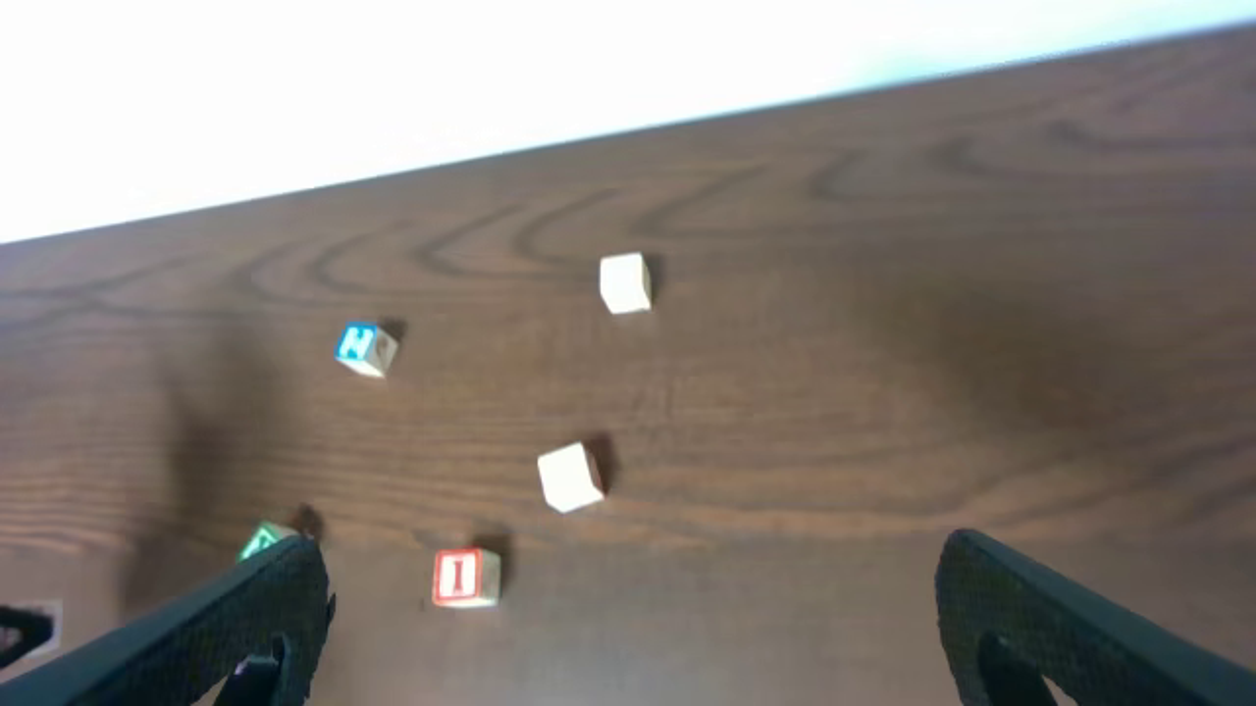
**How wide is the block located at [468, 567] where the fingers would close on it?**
approximately 0.04m

